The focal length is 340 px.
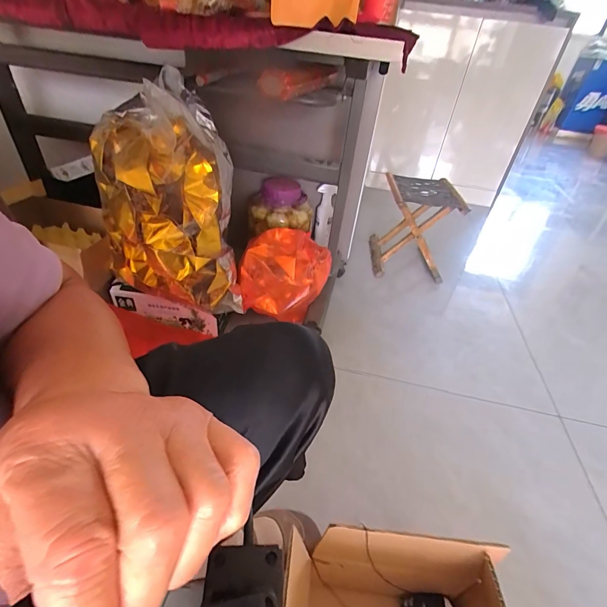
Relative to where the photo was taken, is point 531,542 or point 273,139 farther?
point 273,139

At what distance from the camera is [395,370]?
998 millimetres

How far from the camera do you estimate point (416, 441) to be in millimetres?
817

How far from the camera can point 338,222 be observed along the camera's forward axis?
116.3 centimetres

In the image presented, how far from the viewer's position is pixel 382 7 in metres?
0.706

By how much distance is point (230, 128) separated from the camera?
123.2 centimetres

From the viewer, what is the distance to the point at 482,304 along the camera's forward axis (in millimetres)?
1192

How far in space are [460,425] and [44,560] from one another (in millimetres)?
914

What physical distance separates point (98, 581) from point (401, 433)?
81.4cm

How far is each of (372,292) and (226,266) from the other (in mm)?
646

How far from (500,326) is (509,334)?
0.037 meters

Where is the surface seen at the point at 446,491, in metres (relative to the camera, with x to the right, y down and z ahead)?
(0.309, 0.405, 0.743)

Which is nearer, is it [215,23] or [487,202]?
[215,23]

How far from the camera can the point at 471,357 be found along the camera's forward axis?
102.7 centimetres

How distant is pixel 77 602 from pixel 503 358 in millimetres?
1170

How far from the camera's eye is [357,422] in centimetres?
82.1

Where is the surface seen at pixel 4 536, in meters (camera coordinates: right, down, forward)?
(-0.106, 0.083, 0.123)

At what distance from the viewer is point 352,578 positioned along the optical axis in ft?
1.745

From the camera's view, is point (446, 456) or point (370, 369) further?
point (370, 369)

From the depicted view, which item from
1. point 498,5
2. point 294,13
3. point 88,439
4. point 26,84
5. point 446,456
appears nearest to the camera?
point 88,439

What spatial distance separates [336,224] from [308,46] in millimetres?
681

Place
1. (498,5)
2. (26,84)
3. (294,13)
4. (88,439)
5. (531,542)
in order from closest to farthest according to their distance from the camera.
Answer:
(88,439)
(294,13)
(531,542)
(26,84)
(498,5)

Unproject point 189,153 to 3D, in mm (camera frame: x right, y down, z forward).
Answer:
(-238, -315, 722)
